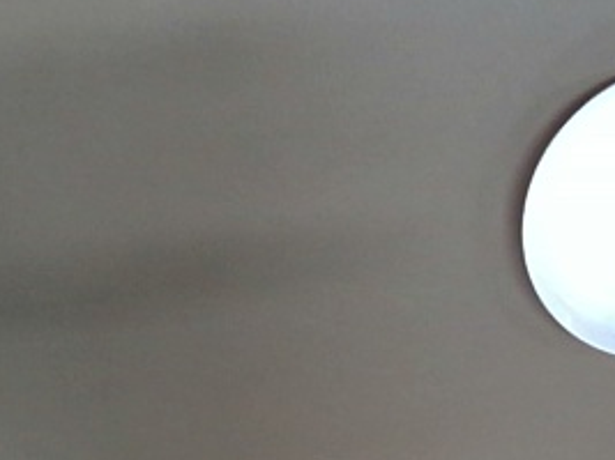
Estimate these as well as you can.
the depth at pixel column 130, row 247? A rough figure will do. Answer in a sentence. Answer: The z-distance from the camera to pixel column 130, row 247 is 56 centimetres.
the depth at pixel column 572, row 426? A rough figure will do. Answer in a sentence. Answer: The z-distance from the camera to pixel column 572, row 426 is 59 centimetres.
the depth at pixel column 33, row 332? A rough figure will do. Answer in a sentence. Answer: The z-distance from the camera to pixel column 33, row 332 is 58 centimetres.
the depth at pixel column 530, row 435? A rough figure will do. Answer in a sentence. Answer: The z-distance from the camera to pixel column 530, row 435 is 59 centimetres.
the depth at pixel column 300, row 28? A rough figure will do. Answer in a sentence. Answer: The z-distance from the camera to pixel column 300, row 28 is 52 centimetres.
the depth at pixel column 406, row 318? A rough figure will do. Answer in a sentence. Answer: The z-distance from the camera to pixel column 406, row 318 is 57 centimetres.
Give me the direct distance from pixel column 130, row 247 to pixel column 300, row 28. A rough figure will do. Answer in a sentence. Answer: In the real scene, pixel column 130, row 247 and pixel column 300, row 28 are separated by 17 centimetres, point to point.
